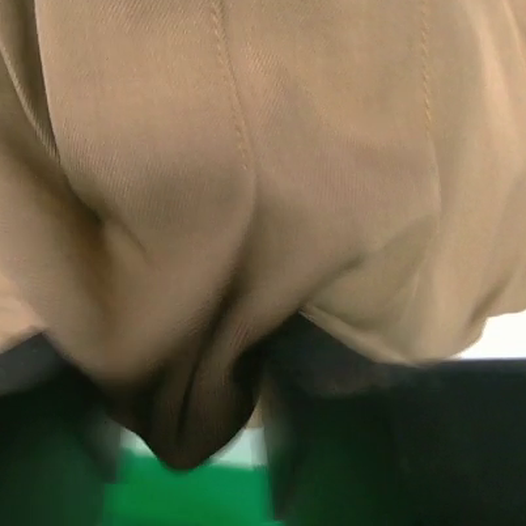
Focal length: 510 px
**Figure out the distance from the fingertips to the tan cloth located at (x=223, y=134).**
2.6 inches

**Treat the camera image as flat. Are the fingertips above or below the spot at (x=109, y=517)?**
above

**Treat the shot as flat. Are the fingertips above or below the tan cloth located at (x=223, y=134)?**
below

